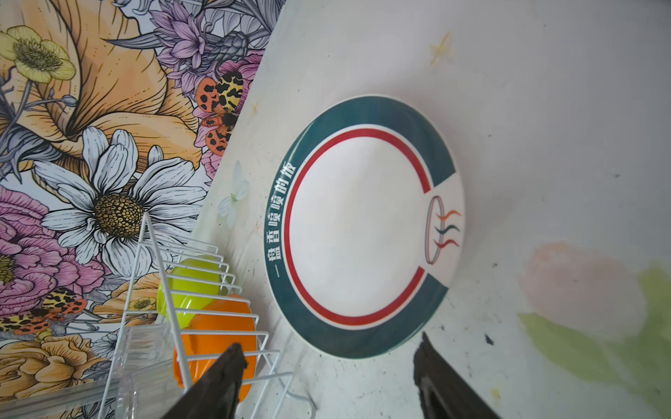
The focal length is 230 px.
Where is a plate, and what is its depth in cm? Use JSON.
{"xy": [364, 229], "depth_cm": 20.2}
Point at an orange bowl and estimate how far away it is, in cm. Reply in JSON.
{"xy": [199, 344], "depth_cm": 24.3}
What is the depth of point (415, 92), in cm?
19.4
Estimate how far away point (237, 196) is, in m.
0.40
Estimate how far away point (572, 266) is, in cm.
12.0
